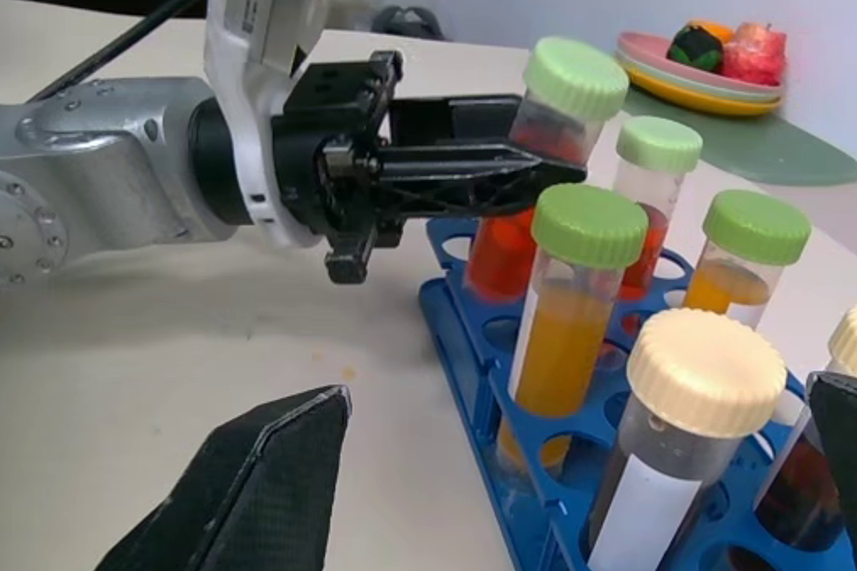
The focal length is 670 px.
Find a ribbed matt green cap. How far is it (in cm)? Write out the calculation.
Position in the image: (586, 226)
Edge pixels: (536, 213), (642, 240)
Size in pixels = √((642 − 536)² + (240 − 213)²) = 109 px
Physical size ≈ 3.2 cm
Depth = focal length × physical size ÷ size in pixels = 670 × 3.2 ÷ 109 = 19.7 cm
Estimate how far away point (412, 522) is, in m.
0.239
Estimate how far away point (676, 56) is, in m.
0.744
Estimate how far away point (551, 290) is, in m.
0.204
